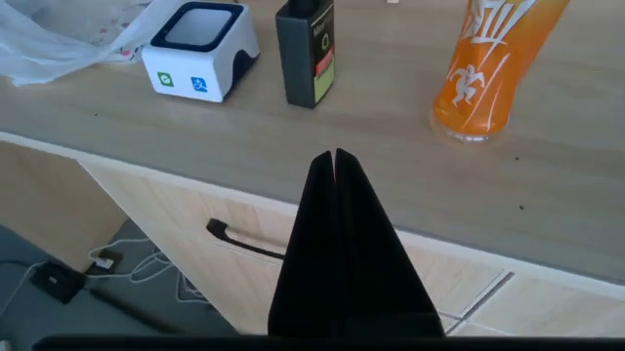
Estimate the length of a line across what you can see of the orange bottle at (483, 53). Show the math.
True size ~ 5.6 cm
Edge pixels: (457, 40), (524, 73)
Apparent size = sqrt((524 - 457)**2 + (73 - 40)**2) = 75 px
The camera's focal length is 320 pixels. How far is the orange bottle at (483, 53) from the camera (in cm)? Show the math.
Distance = focal length * true size / apparent size = 320 * 5.6 / 75 = 23.9 cm
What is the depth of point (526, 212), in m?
0.263
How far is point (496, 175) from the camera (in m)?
0.287
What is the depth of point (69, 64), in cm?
42.1
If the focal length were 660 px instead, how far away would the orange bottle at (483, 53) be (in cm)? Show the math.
Distance = focal length * true size / apparent size = 660 * 5.6 / 75 = 49.3 cm
